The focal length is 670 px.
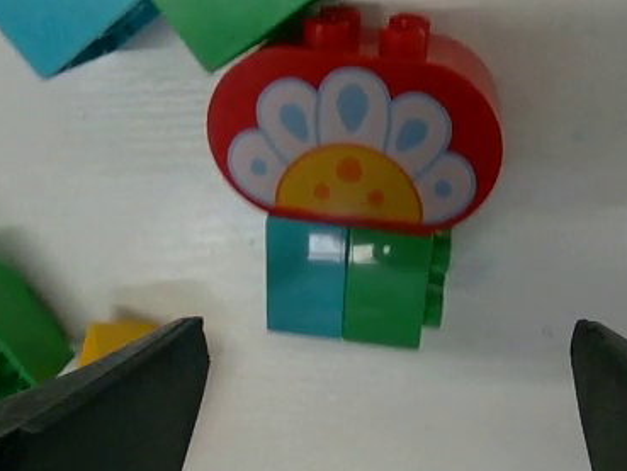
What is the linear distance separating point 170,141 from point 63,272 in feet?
0.193

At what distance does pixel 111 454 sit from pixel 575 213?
12.3cm

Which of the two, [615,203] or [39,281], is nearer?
[615,203]

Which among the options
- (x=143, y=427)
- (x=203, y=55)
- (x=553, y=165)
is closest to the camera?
(x=143, y=427)

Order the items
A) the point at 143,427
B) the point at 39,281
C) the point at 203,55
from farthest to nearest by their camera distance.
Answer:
the point at 39,281 > the point at 203,55 > the point at 143,427

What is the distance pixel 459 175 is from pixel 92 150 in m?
0.106

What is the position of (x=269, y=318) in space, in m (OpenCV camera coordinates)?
(-0.010, 0.020, 0.166)

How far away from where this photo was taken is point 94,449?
0.341 ft

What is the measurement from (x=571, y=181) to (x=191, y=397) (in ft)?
0.346

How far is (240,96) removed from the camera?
0.466 feet

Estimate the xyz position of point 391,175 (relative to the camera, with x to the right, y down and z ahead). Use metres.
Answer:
(0.017, -0.013, 0.142)

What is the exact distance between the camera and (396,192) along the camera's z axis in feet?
0.469

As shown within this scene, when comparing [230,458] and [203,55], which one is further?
[230,458]

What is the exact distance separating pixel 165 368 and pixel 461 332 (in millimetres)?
94

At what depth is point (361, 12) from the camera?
0.523 ft

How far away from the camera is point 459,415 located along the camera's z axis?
0.206m

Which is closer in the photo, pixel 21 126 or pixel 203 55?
pixel 203 55

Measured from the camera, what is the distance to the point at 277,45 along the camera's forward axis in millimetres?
140

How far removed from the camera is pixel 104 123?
0.188 m

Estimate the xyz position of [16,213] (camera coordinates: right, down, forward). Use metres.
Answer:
(-0.085, -0.006, 0.208)

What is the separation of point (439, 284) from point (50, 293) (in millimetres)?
126

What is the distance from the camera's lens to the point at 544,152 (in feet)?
0.536

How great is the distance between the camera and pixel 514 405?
0.657 ft
